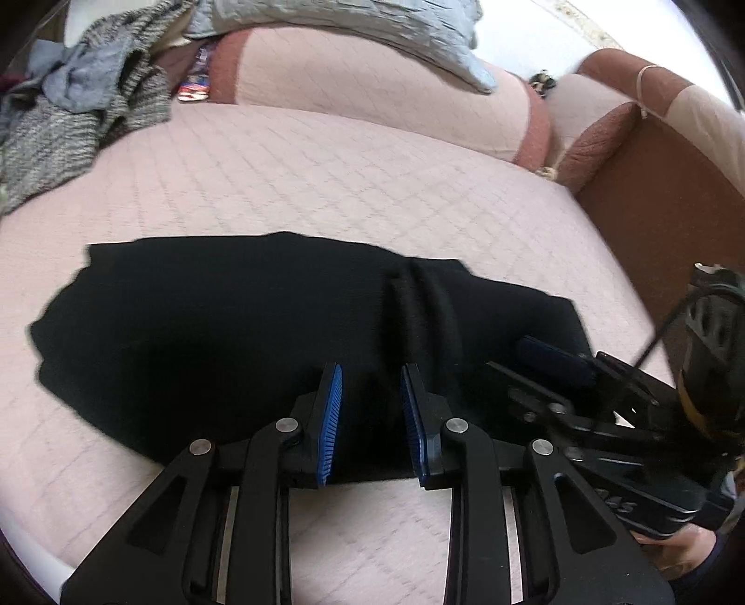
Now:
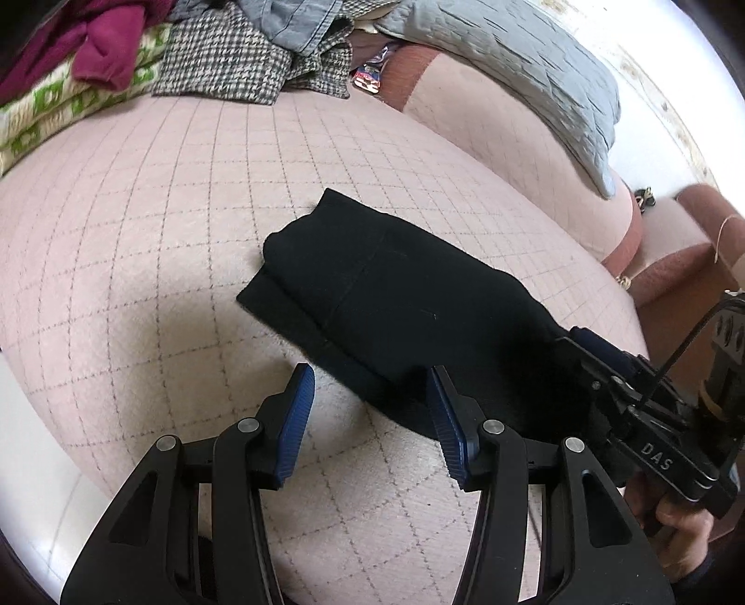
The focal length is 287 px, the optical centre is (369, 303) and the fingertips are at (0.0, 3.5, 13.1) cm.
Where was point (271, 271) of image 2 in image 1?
[55, 353]
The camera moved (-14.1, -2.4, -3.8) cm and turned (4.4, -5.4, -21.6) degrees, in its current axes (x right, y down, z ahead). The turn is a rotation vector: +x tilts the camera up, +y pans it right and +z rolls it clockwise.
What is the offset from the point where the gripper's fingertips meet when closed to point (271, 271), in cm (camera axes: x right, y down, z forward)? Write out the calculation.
In image 1: (55, 353)
Lens distortion: too large to triangulate
Depth by eye: about 14.3 cm
Right of the camera: about -5.1 cm
Down from the camera: about -1.7 cm
Offset = (right, down, depth) - fingertips = (-5.1, -1.7, 14.3) - (0.0, 3.5, 13.1) = (-5.1, -5.2, 1.2) cm
Would closing now pinch that exact spot? no
